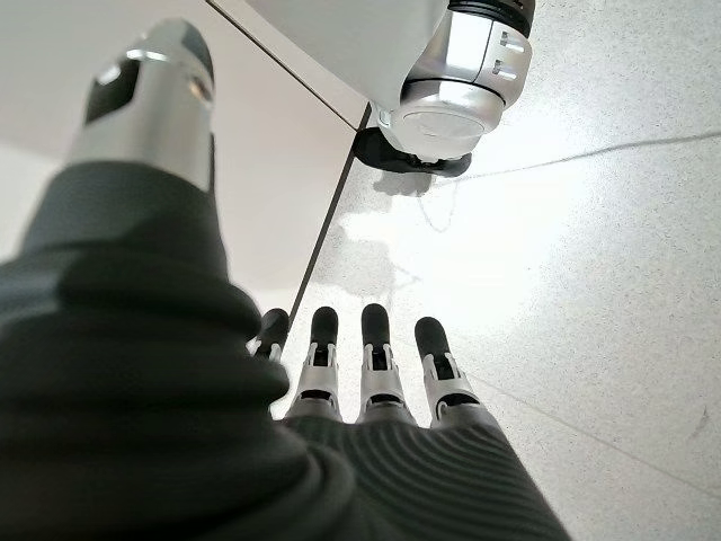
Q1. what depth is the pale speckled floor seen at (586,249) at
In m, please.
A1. Approx. 0.53 meters.

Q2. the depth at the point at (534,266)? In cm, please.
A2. Approx. 55 centimeters.

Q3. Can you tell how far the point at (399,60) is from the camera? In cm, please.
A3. Approx. 22 centimeters.

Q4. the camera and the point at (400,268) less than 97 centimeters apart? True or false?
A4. True.

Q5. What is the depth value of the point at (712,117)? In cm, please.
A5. Approx. 47 centimeters.

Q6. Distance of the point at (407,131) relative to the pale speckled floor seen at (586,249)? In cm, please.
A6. Approx. 37 centimeters.

